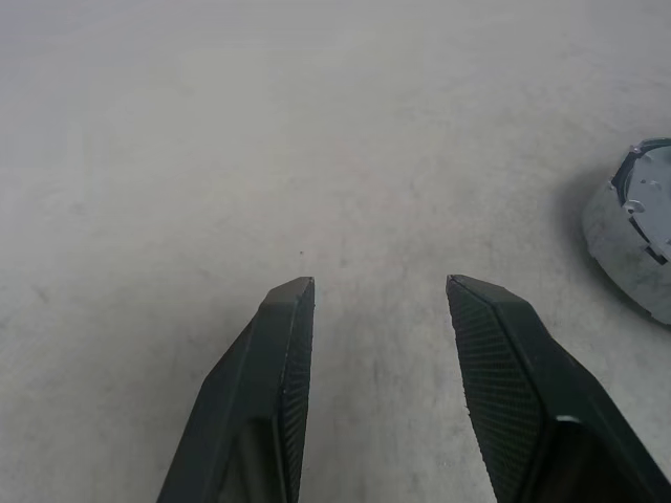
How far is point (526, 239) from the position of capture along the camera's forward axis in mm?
184

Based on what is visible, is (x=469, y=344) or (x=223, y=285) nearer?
(x=469, y=344)

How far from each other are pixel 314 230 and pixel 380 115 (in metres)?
0.09

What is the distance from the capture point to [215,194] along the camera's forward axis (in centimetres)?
19.3

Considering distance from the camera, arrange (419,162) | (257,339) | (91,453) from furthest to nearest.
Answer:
(419,162) > (91,453) > (257,339)

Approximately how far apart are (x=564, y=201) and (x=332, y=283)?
0.12 m

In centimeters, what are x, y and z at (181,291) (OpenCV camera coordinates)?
(-5.9, 1.5, 15.8)

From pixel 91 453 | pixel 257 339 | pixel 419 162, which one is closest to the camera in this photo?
pixel 257 339

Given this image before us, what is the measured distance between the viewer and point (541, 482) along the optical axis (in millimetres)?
62

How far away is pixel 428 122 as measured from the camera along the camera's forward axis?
23.2cm

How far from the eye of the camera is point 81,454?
0.395ft

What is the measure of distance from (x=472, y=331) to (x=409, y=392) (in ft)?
0.20

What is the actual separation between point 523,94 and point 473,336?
223 mm

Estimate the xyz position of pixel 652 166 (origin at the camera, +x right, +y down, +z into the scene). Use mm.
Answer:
(129, -36, 166)

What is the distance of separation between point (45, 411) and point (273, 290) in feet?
0.31

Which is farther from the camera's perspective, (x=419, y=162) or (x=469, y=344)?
(x=419, y=162)

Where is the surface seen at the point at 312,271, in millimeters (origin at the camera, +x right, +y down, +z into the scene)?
(-9, 7, 167)

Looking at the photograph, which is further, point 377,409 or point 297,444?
point 377,409

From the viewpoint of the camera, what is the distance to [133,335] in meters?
0.14

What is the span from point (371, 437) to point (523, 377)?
0.08 metres

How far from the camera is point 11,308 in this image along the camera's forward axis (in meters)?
0.15

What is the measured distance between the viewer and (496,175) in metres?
0.21

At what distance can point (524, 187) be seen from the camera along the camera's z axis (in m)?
0.20
